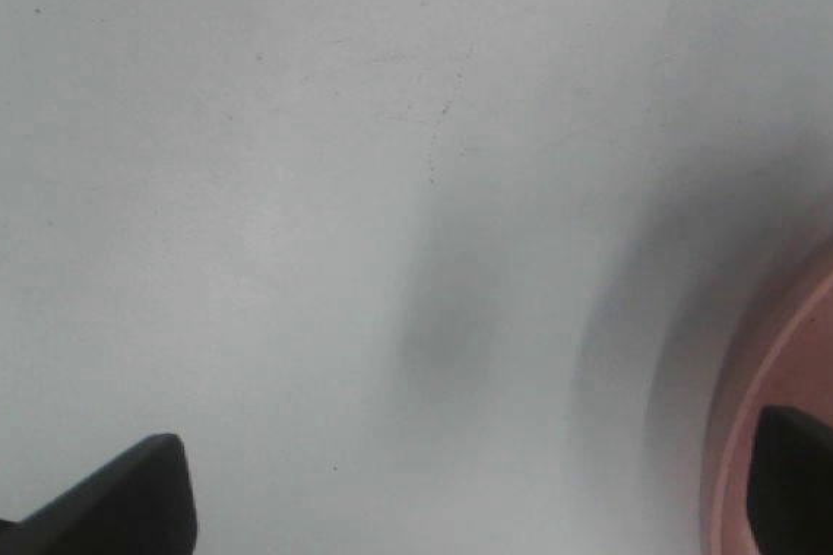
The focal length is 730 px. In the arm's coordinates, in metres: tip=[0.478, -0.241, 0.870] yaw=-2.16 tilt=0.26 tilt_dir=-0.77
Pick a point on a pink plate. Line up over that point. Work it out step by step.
Pink plate: at (807, 368)
Where the gripper would land: (429, 343)
Error right in the picture ≈ 0.123 m
Error up in the picture ≈ -0.008 m
Picture right, in the arm's axes = (cos(yaw), sin(yaw)) = (cos(-2.16), sin(-2.16)) = (-0.556, -0.831)
Picture up, in the arm's axes = (-sin(yaw), cos(yaw)) = (0.831, -0.556)
Move = error right · picture right + error up · picture up = 0.123 · (-0.556, -0.831) + (-0.008) · (0.831, -0.556) = (-0.075, -0.098) m
Target = tip + move = (0.478, -0.241) + (-0.075, -0.098) = (0.403, -0.339) m
Distance to move = √((-0.075)² + (-0.098)²) = 0.123 m
Lined up before moving (within 0.02 m)? 0.123 ≥ 0.02, so no
